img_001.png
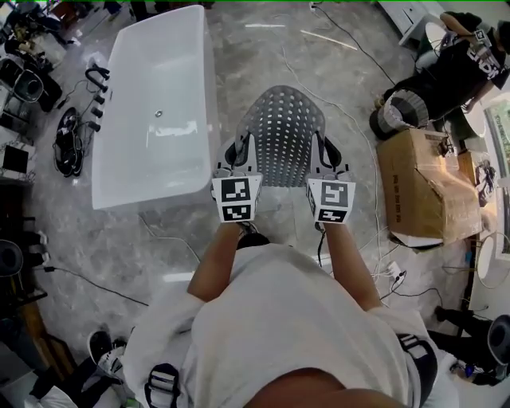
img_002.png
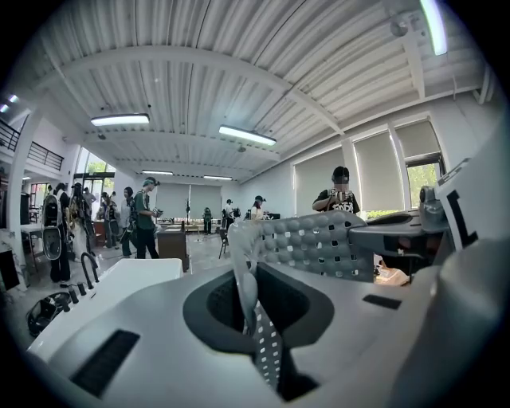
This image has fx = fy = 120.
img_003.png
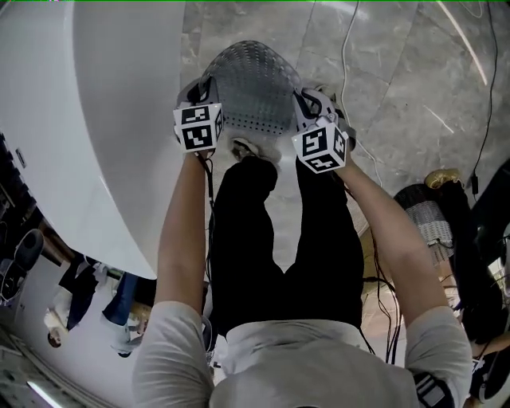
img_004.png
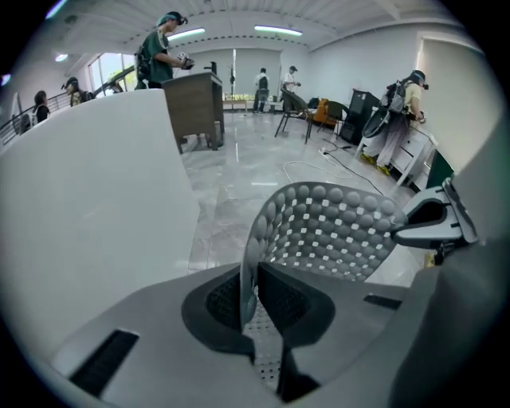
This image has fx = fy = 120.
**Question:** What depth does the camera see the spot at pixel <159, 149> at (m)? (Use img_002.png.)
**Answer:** 2.79 metres

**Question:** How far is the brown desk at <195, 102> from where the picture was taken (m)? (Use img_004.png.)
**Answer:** 0.83 metres

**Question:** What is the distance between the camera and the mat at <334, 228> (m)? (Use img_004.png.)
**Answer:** 0.16 metres

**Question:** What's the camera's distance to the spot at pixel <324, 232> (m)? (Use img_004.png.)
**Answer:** 0.17 metres

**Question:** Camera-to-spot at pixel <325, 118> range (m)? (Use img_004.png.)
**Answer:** 2.29 metres

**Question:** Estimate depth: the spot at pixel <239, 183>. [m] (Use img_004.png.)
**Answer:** 0.82 metres

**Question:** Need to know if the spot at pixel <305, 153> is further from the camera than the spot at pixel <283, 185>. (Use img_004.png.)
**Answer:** yes

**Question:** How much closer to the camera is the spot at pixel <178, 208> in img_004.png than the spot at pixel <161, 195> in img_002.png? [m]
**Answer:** 4.15 metres

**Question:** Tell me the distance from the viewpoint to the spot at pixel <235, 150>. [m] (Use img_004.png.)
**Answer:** 1.21 metres

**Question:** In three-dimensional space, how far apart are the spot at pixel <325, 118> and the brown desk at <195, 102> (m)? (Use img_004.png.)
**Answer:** 2.91 metres

